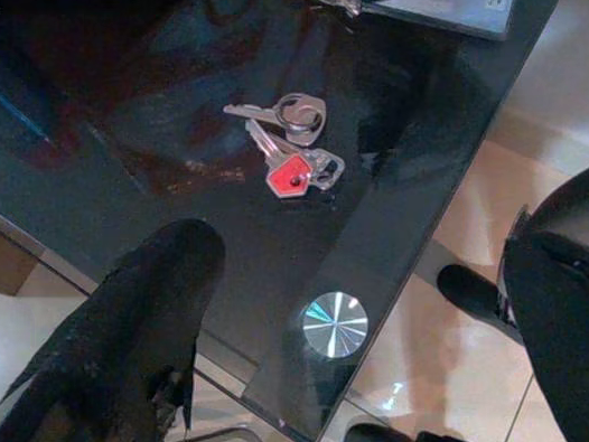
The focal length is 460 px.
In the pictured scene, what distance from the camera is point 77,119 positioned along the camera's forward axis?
25.3 cm

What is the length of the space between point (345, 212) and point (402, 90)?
7.3cm

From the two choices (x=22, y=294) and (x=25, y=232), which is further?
(x=22, y=294)

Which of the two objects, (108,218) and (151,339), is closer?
(151,339)

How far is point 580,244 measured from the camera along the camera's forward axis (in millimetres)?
83

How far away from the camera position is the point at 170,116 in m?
0.246

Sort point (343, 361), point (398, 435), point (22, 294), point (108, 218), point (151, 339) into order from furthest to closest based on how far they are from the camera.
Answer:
point (22, 294), point (398, 435), point (108, 218), point (343, 361), point (151, 339)

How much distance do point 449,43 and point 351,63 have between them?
5.5 centimetres

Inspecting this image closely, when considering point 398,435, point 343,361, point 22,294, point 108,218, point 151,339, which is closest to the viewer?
point 151,339

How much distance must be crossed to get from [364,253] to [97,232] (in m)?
0.132

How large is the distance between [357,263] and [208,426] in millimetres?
600

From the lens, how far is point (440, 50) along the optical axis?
23.9 centimetres

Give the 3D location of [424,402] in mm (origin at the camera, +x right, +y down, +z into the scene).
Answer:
(195, 271, 675)

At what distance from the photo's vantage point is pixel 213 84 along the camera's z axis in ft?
0.816

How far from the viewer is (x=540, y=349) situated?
8.2cm

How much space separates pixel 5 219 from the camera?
240mm

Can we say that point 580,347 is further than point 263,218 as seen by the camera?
No

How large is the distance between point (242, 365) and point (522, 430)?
2.041ft

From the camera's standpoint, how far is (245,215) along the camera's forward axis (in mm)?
225

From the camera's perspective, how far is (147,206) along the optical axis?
23.3 cm

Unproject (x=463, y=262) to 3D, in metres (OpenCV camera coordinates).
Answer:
(0.269, 0.067, 0.716)

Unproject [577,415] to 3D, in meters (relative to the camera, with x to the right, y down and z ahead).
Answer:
(0.045, 0.031, 0.071)
